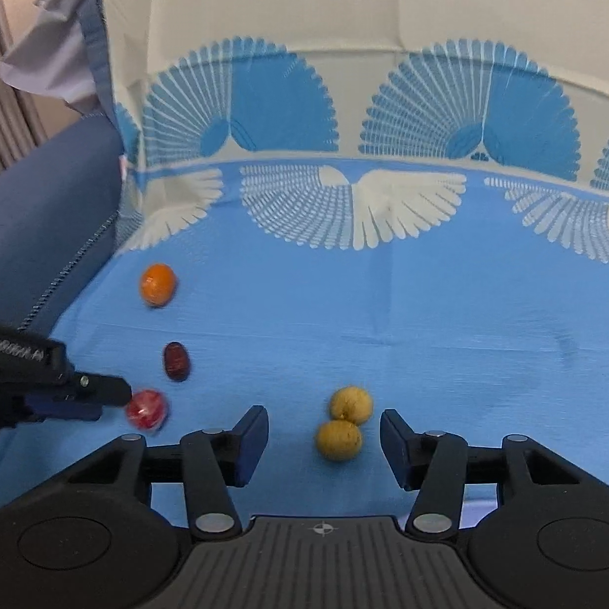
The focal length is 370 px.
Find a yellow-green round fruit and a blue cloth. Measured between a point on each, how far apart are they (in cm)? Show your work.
Yellow-green round fruit: at (340, 440), depth ≈ 21.6 cm
Blue cloth: at (474, 326), depth ≈ 27.1 cm
Offset in the image plane ≈ 12.7 cm
Depth offset = 27.1 - 21.6 = 5.5 cm
Distance = √(offset in the image plane² + depth offset²) = √(12.7² + 5.5²) = 13.8 cm
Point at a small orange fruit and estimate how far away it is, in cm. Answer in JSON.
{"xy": [159, 280], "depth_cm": 32.2}
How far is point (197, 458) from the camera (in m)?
0.08
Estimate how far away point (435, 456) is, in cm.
8.5
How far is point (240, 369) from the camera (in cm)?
27.8
